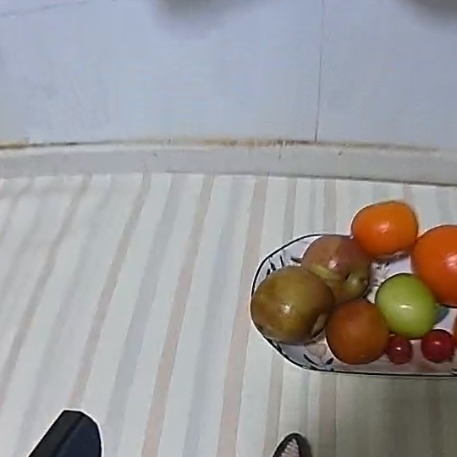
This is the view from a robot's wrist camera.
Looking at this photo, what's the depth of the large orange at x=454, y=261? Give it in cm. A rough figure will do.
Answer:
Somewhere near 43 cm.
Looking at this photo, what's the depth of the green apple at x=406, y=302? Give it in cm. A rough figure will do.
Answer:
Somewhere near 43 cm.
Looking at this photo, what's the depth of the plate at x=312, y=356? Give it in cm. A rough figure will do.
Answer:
Somewhere near 44 cm.
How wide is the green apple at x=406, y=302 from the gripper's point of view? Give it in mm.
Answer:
Just about 46 mm.
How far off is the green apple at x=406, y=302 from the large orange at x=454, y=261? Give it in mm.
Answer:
Around 57 mm.
